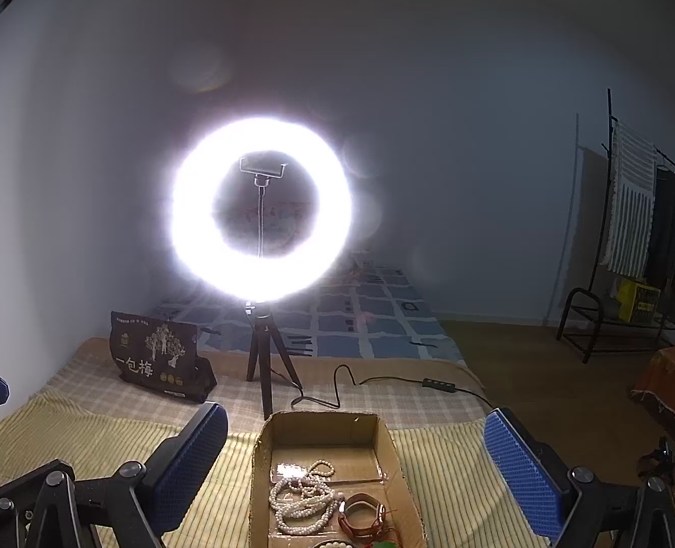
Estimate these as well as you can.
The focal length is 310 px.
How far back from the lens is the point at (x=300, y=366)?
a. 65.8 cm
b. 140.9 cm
a.
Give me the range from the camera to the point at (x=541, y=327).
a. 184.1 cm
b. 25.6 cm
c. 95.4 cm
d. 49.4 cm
a.
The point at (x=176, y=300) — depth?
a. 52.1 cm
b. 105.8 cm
b.
